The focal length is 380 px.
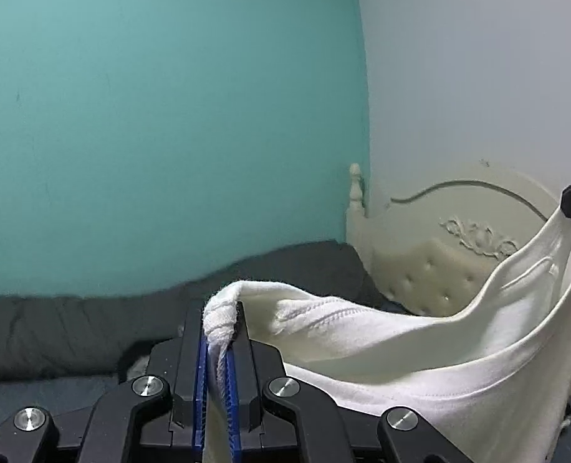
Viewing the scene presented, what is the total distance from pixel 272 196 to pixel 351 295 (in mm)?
529

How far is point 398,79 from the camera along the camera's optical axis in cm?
151.4

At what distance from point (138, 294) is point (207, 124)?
2.396 feet

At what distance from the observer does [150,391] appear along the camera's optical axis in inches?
2.85

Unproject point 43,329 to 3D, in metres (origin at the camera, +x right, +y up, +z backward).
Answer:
(-0.771, -0.339, -1.048)

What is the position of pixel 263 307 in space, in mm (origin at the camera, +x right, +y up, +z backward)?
(-7, -25, -125)

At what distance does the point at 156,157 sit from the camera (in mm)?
1373

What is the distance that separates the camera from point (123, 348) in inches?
43.88

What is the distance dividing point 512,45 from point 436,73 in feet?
1.224

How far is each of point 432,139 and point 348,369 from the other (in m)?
1.449

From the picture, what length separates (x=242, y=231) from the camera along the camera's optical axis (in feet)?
5.234

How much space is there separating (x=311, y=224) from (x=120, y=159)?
87.9cm

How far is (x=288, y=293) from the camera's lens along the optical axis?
129mm

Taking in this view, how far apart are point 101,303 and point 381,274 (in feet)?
3.779

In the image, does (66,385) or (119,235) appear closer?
(66,385)

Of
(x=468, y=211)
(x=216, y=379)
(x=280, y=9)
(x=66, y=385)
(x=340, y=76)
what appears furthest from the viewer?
(x=340, y=76)

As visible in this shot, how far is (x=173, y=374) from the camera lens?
81 mm

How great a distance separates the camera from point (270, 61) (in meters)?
1.507

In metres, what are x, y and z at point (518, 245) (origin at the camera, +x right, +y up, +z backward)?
(0.746, -0.055, -1.056)

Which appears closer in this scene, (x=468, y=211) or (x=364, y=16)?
(x=468, y=211)

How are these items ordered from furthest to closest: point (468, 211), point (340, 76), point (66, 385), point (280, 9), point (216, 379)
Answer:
point (340, 76)
point (280, 9)
point (468, 211)
point (66, 385)
point (216, 379)

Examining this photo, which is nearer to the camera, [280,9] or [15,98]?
[15,98]

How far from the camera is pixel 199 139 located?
1439mm
